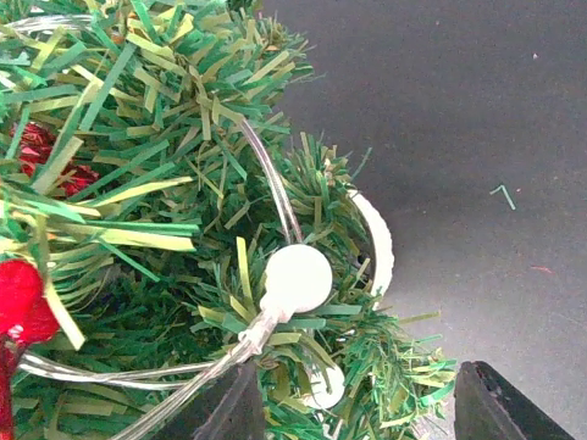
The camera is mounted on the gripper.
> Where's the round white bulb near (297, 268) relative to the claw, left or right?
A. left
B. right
A. left
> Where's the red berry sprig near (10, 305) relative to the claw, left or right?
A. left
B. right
A. left
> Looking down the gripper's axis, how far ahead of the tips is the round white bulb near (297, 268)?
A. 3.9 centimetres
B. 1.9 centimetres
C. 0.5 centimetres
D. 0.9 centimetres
B. 1.9 centimetres
